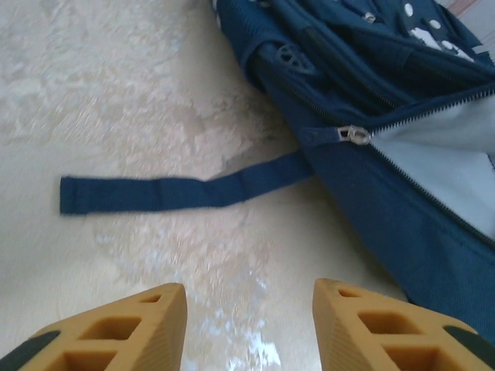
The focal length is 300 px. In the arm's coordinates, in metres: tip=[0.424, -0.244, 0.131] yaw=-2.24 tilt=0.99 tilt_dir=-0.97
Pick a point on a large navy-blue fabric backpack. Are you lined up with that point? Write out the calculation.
Large navy-blue fabric backpack: at (402, 201)
Going straight down, the gripper lands at: (174, 316)
Offset right in the image ≈ 0.103 m
Offset up in the image ≈ 0.058 m
Image right, in the arm's axes = (cos(yaw), sin(yaw)) = (cos(-2.24), sin(-2.24)) = (-0.620, -0.784)
Image up, in the arm's axes = (-sin(yaw), cos(yaw)) = (0.784, -0.620)
Move = offset right * image right + offset up * image up = 0.103 * (-0.620, -0.784) + 0.058 * (0.784, -0.620) = (-0.018, -0.117) m
New position = tip + move = (0.424, -0.244) + (-0.018, -0.117) = (0.406, -0.361) m
Distance to move = sqrt((-0.018)^2 + (-0.117)^2) = 0.118 m
Lined up (within 0.02 m)? 0.118 >= 0.02, so no
